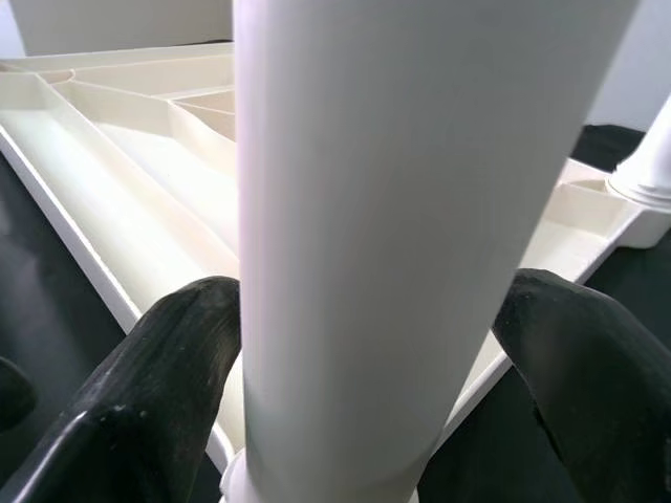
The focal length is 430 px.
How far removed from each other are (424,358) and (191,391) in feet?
0.115

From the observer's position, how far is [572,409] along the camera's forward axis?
6.9cm

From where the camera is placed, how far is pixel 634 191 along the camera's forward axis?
0.837ft

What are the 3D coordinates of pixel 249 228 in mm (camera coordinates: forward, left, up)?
(59, 12, 2)

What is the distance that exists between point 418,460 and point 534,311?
1.42 inches

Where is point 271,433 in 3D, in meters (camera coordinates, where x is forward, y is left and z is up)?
(0.074, 0.011, -0.032)

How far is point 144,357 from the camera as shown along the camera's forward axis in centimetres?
6.1

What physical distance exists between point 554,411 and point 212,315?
0.200 ft

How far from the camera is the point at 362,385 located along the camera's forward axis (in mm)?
62

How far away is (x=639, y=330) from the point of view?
6.6 centimetres

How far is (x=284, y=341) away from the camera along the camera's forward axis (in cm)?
6.1

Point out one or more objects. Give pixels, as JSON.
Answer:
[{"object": "white table leg", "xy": [398, 211]}, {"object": "ribbed tabletop underside", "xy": [137, 178]}]

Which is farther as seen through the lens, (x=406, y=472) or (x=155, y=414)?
(x=406, y=472)

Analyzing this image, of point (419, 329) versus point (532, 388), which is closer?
point (419, 329)

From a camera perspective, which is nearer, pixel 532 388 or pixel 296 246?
pixel 296 246

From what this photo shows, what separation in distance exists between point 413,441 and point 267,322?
0.036 metres

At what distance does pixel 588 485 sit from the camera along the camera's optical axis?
2.55 inches

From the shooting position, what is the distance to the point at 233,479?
3.70 inches
